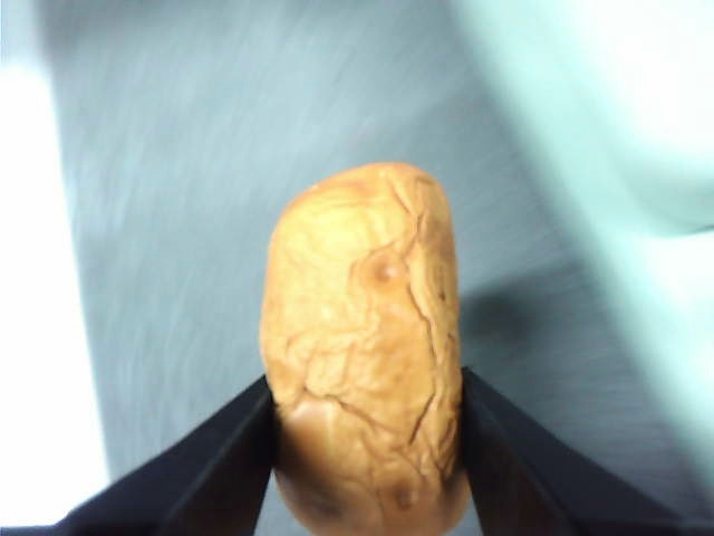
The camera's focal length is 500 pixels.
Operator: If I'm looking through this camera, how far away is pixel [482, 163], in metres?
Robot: 0.235
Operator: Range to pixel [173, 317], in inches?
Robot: 9.1
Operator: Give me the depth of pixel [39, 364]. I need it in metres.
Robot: 0.233
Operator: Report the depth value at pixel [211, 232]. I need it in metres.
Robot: 0.242
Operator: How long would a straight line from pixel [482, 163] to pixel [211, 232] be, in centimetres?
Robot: 13.3
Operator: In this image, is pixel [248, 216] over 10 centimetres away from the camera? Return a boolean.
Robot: true
